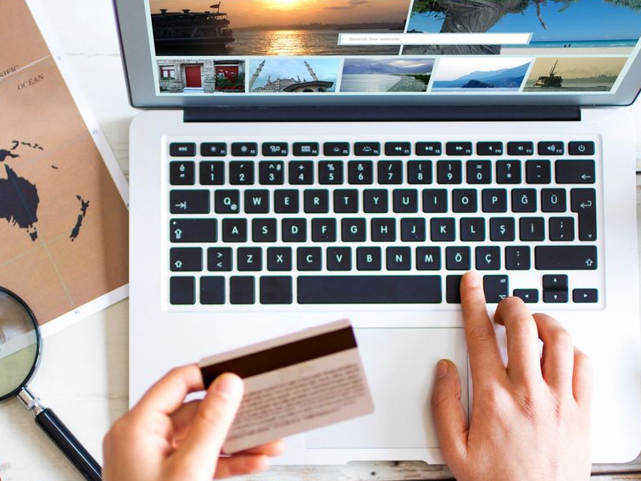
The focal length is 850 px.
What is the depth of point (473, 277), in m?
0.533
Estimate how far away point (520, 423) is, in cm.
53.2
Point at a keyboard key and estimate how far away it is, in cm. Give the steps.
Position in the image: (370, 289)
Edges: (298, 289), (441, 289)
Size in the image = 441 - 298 = 143 px
Actual size ~ 9.0 cm
Distance from the camera = focal length * actual size / size in the image = 850 * 9.0 / 143 = 53.5 cm
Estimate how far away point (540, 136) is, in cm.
54.9
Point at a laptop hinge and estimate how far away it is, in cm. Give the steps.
Position in the image: (381, 114)
Edges: (182, 114), (577, 114)
Size in the image = 577 - 182 = 395 px
Actual size ~ 25.8 cm
Distance from the camera = focal length * actual size / size in the image = 850 * 25.8 / 395 = 55.5 cm
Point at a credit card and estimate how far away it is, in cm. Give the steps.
Position in the image: (293, 383)
Edges: (204, 387), (363, 363)
Size in the image = sqrt((363 - 204)**2 + (387 - 363)**2) = 161 px
Actual size ~ 8.0 cm
Distance from the camera = focal length * actual size / size in the image = 850 * 8.0 / 161 = 42.2 cm
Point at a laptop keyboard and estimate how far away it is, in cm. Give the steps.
Position in the image: (381, 223)
Edges: (168, 223), (599, 220)
Size in the image = sqrt((599 - 168)**2 + (223 - 220)**2) = 431 px
Actual size ~ 27.6 cm
Distance from the camera = focal length * actual size / size in the image = 850 * 27.6 / 431 = 54.4 cm
